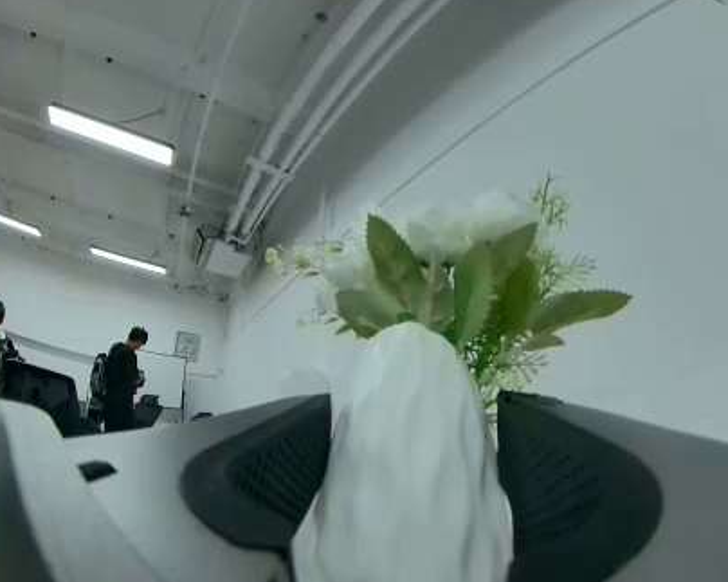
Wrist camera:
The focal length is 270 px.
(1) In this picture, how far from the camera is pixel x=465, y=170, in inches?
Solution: Around 44.0 inches.
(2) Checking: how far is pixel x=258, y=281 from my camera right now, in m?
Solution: 3.912 meters.
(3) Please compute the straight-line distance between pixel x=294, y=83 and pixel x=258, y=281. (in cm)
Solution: Close to 263.4 centimeters.
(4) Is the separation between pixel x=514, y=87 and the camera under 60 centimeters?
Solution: No.
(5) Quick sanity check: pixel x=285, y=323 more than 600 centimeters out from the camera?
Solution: No.
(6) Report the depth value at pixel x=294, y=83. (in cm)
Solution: The camera is 219.5 centimeters from pixel x=294, y=83.
